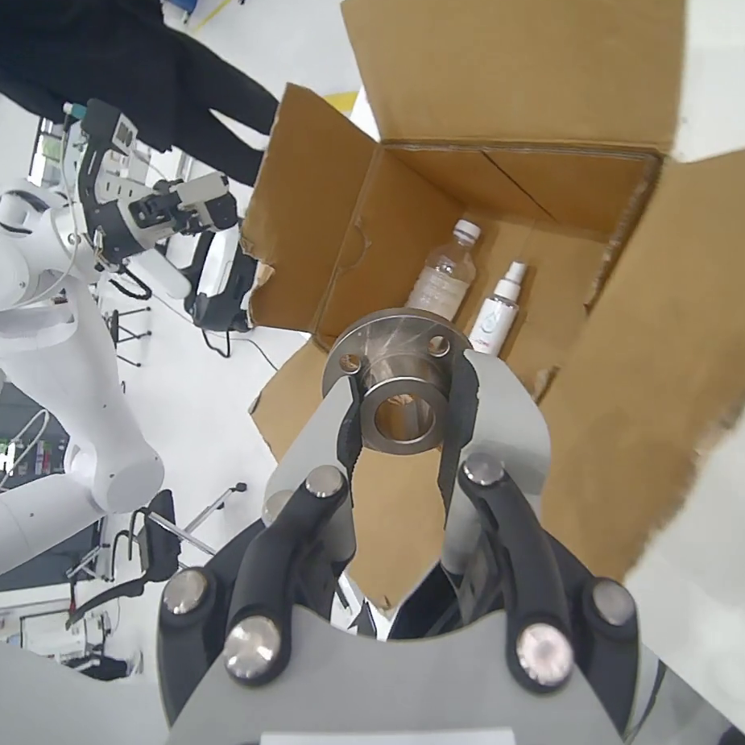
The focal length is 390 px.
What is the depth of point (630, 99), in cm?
19.8
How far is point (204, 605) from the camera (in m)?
0.067
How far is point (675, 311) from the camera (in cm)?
16.9
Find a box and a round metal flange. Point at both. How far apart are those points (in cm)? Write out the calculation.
Box: pixel (523, 100), depth: about 24.7 cm
Round metal flange: pixel (399, 354), depth: about 13.3 cm
Offset across the image: about 19.5 cm
Depth offset = 24.7 - 13.3 = 11.4 cm
Straight-line distance = sqrt(offset across the image^2 + depth offset^2) = sqrt(19.5^2 + 11.4^2) = 22.6 cm
